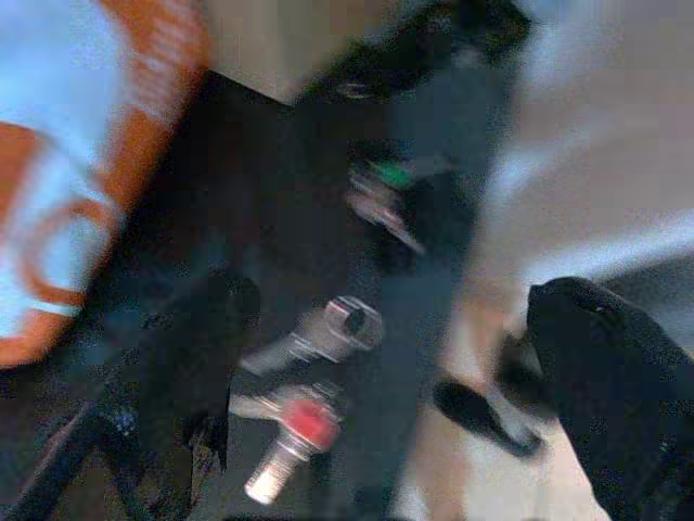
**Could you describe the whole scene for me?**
This is a blurry view looking past two dark gripper fingers at a dark surface with several metallic-looking items on it, some with red or green parts. A large orange and whitish object sits at the upper left, and a paler area with a dark object lies to the right.

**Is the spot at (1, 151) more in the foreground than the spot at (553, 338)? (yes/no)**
no

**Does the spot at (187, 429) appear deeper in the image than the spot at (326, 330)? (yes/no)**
no

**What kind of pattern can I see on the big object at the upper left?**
It has orange and pale bluish-white areas, with a curved orange ring shape on the pale part.

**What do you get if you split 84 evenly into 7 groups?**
12 in each group

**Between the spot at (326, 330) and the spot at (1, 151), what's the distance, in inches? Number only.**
6.7

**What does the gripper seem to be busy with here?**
Possibly reaching for small metal items

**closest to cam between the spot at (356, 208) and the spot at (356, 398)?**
spot at (356, 398)

